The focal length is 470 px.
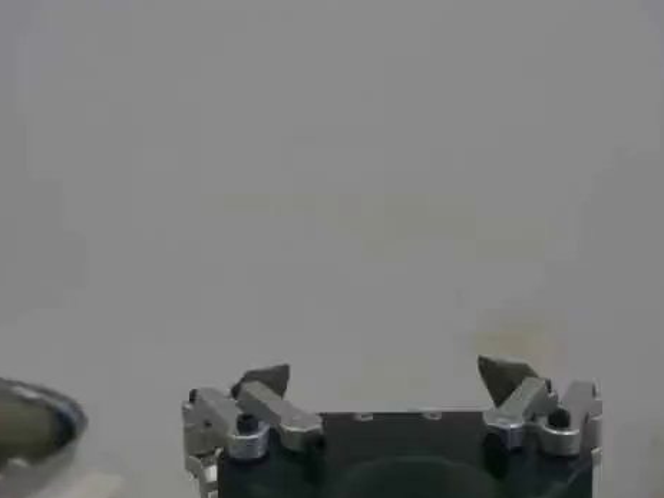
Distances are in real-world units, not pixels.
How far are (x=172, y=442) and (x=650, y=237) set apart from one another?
0.705 meters

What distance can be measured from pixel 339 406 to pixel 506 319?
0.829 ft

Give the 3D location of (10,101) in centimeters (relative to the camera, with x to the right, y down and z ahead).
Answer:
(-48.3, -22.2, 73.7)

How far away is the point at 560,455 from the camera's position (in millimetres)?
122

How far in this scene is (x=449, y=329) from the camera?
610 millimetres

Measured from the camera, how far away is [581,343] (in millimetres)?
586

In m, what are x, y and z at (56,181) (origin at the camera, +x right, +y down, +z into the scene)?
(-0.410, -0.100, 0.725)

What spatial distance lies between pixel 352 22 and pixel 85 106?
0.413 metres

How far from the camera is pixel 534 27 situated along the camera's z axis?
0.606 metres

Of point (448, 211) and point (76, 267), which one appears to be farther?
point (76, 267)

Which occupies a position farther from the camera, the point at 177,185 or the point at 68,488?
the point at 177,185

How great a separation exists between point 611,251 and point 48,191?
807 mm

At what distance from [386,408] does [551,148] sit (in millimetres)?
409

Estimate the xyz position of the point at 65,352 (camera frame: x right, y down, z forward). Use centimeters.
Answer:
(-38.7, 15.0, 70.2)

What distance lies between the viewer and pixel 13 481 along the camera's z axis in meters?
0.307

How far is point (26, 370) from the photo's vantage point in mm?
708

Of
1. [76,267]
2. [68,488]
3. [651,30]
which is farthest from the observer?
[76,267]

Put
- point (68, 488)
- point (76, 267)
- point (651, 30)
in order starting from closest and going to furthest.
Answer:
point (68, 488) < point (651, 30) < point (76, 267)

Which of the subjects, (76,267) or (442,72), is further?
(76,267)

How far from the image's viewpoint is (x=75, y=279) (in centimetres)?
70.9

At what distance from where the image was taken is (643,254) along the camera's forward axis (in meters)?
0.580

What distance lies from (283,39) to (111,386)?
548 mm

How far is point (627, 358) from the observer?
1.898 ft
